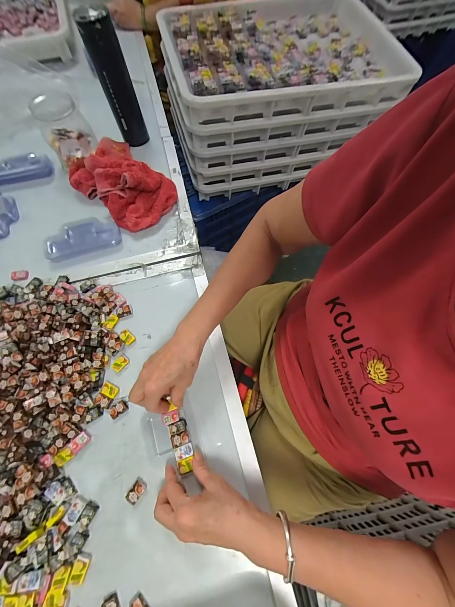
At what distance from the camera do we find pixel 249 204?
902mm

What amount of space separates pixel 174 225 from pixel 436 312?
463 mm

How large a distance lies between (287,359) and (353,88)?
2.300 ft

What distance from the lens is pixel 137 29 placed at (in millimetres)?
781

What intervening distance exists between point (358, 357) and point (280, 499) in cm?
32.7

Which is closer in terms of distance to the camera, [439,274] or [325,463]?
[439,274]

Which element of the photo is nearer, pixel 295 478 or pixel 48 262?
pixel 295 478

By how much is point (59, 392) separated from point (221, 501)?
0.277 m

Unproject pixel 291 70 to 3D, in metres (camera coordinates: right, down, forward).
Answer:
(0.158, -0.575, 0.619)

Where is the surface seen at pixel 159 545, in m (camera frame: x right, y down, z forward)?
(-0.090, 0.318, 0.330)

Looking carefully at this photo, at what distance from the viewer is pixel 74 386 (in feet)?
1.257

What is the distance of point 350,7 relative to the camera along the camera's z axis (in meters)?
0.796

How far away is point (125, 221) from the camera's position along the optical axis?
50.4cm

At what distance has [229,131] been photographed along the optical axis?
63.2cm

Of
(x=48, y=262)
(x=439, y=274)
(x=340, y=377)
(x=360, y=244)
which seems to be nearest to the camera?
(x=439, y=274)

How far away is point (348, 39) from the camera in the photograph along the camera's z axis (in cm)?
76.5

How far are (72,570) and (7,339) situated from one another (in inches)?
12.81

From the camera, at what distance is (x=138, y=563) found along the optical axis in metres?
0.321

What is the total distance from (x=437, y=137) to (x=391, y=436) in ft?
0.758

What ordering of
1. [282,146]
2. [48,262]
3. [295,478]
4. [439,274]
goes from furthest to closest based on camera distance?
1. [282,146]
2. [48,262]
3. [295,478]
4. [439,274]

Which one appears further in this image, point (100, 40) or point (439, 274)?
point (100, 40)

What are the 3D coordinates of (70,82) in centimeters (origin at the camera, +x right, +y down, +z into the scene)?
(-40.0, -56.2, 63.9)

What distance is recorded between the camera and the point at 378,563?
0.245m
